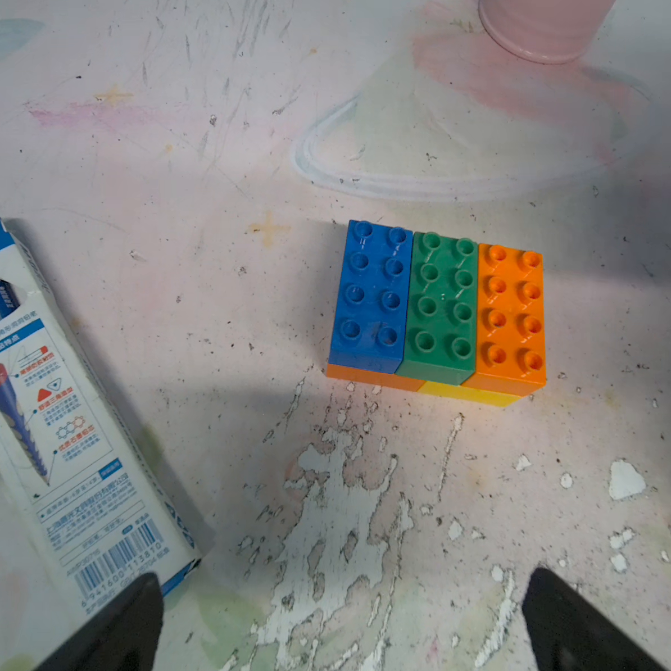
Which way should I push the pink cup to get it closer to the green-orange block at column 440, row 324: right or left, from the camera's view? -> Left.
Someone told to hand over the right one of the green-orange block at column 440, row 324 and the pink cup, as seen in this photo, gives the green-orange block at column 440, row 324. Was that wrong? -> Yes.
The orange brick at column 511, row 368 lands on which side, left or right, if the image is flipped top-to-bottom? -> Right.
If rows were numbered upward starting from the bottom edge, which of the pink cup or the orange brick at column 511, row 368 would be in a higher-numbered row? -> The pink cup.
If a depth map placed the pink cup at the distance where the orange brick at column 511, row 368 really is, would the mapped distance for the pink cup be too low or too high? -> Too low.
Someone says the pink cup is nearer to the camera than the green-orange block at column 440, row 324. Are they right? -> No.
